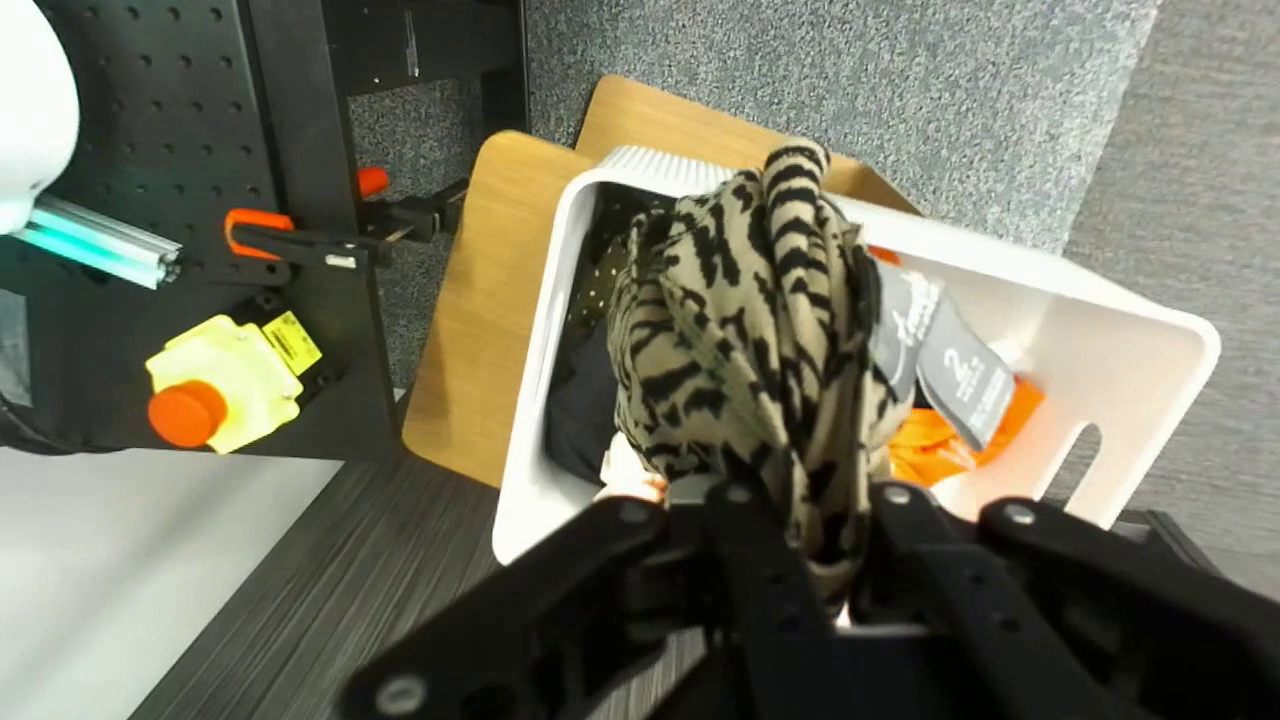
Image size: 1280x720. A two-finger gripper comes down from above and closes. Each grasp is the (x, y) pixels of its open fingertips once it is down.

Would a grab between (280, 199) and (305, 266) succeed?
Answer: Yes

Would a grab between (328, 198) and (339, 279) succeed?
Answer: Yes

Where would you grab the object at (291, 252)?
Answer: [[299, 278], [327, 193]]

